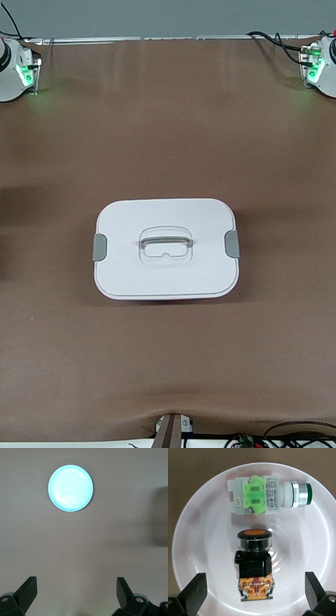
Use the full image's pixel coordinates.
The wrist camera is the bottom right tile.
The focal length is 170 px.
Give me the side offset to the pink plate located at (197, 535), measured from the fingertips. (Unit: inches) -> Left by 2.4 in.
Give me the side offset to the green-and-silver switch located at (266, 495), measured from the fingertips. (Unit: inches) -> Right by 0.4 in.
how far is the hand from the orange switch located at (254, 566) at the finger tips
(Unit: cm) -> 1.1 cm.
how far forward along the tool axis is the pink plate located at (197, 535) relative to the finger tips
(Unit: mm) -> 15 mm.
